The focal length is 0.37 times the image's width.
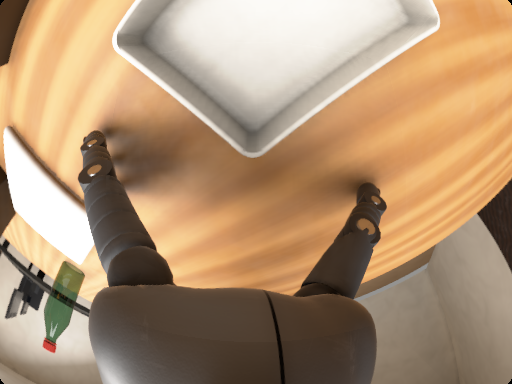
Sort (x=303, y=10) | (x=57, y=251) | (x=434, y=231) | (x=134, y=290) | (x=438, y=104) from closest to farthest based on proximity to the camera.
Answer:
(x=134, y=290), (x=303, y=10), (x=438, y=104), (x=434, y=231), (x=57, y=251)

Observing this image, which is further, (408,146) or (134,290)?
(408,146)

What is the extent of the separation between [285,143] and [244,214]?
69mm

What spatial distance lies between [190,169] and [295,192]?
0.08 meters

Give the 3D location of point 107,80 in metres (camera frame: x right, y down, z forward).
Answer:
(-0.091, -0.068, 0.078)

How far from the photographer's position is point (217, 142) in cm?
11.3

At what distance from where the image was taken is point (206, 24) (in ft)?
0.21

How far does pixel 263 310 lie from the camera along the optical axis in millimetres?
32

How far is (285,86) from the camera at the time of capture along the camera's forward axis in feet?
0.29

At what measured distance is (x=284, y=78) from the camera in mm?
86

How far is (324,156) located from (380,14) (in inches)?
3.95

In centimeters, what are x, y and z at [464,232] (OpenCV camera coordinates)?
(211.5, 41.1, 106.6)

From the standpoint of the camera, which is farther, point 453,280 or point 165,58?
point 453,280

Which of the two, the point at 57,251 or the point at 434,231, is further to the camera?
the point at 57,251

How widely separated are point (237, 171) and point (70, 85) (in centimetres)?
14.2

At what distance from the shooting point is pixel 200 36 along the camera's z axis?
2.72 inches

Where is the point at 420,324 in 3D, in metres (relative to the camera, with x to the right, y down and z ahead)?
(3.080, 2.481, 1.987)

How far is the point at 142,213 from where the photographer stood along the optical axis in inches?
6.02

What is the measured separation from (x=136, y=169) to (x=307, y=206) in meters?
0.14

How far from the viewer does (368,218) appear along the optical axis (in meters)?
0.10

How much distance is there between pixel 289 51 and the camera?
0.08 metres

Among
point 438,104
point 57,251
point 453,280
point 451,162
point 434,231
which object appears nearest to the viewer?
point 438,104

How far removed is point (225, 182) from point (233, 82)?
69 millimetres
